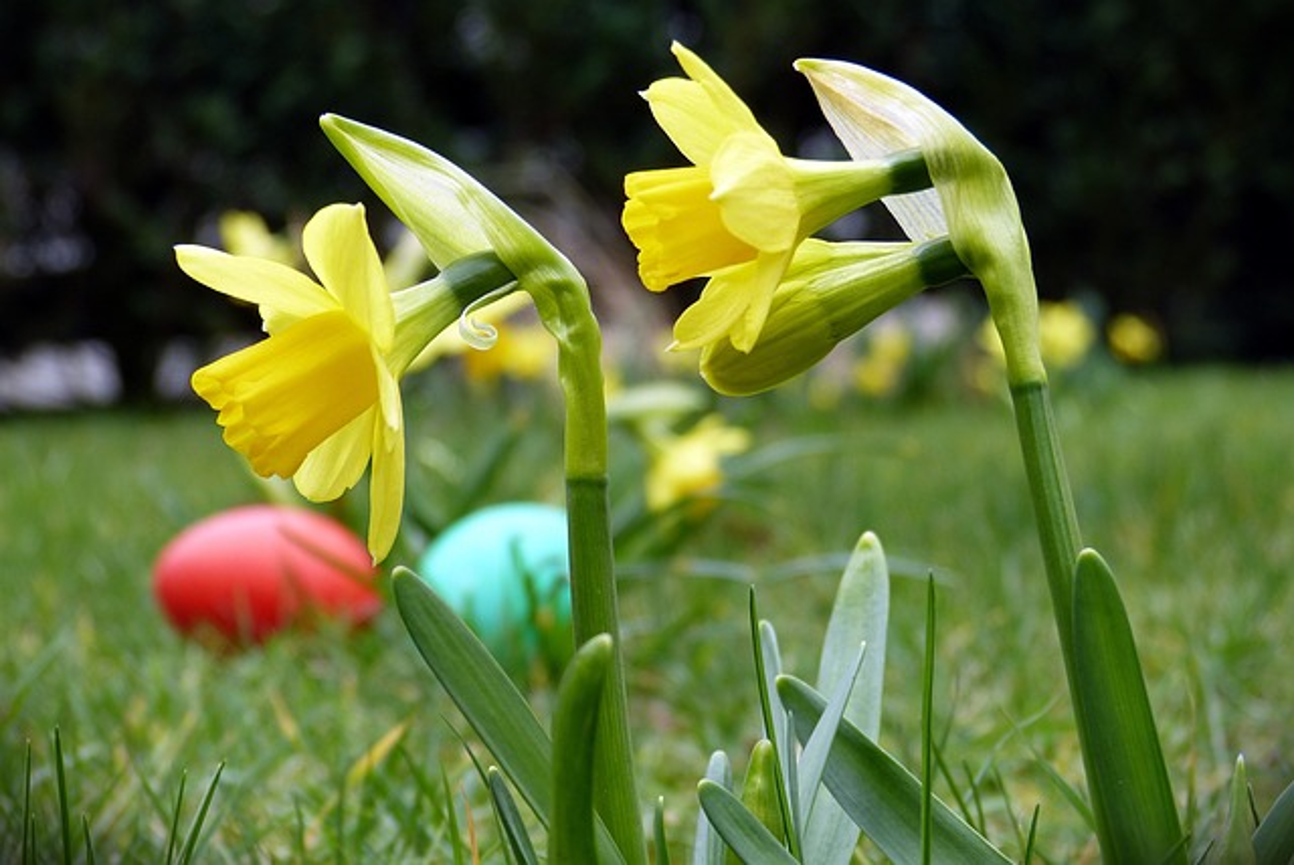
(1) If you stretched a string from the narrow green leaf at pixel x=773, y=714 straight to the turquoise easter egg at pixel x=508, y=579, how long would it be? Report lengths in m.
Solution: 0.270 m
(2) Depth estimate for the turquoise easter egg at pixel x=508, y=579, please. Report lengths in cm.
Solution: 62.4 cm
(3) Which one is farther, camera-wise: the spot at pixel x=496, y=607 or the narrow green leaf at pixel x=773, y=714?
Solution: the spot at pixel x=496, y=607
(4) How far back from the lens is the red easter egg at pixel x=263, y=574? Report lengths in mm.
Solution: 660 mm
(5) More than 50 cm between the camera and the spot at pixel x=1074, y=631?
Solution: no
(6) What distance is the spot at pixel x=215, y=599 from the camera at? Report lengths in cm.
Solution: 64.8 cm
